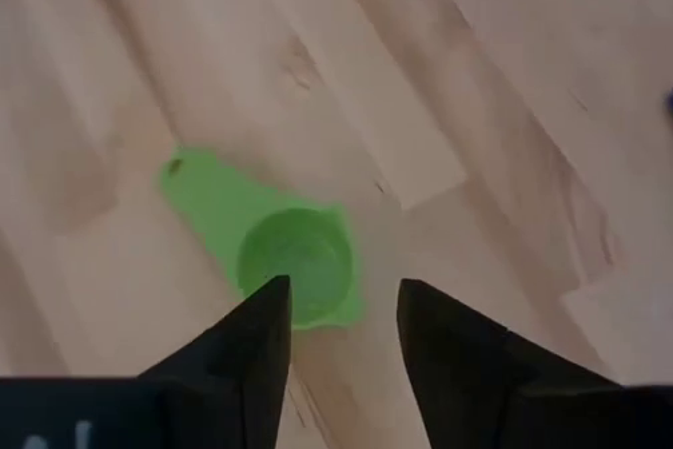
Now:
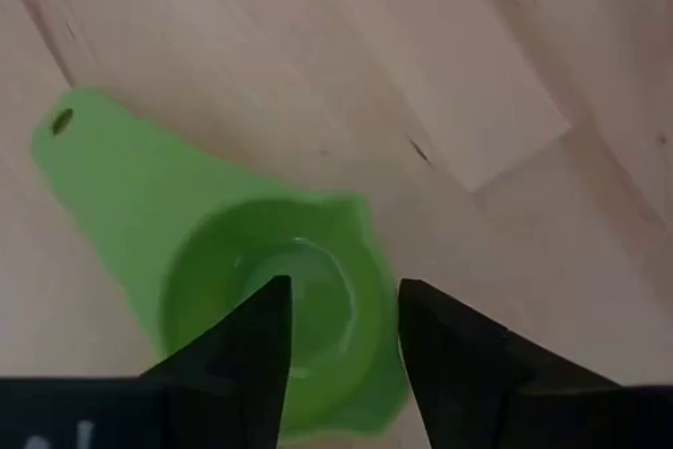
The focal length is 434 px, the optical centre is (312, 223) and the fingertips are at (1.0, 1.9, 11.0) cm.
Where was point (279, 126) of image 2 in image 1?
[301, 168]
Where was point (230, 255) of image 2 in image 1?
[278, 244]
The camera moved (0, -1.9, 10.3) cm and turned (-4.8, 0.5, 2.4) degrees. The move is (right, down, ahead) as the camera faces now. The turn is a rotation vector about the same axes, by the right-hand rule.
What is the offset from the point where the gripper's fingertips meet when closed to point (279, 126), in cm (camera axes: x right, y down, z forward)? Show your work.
Same point in image 1: (301, 168)
Lens distortion: small, but the parallax is too slight for a reliable depth
Depth by eye ≈ 14.3 cm
Right of the camera = (x − centre x) × depth / focal length = (279 − 312) × 14.3 / 434 = -1.1 cm
Down from the camera = (y − centre y) × depth / focal length = (126 − 223) × 14.3 / 434 = -3.2 cm
Offset = (right, down, depth) − fingertips = (-1.1, -3.2, 14.3) − (1.0, 1.9, 11.0) = (-2.1, -5.1, 3.3) cm
Would closing now pinch that exact spot? no
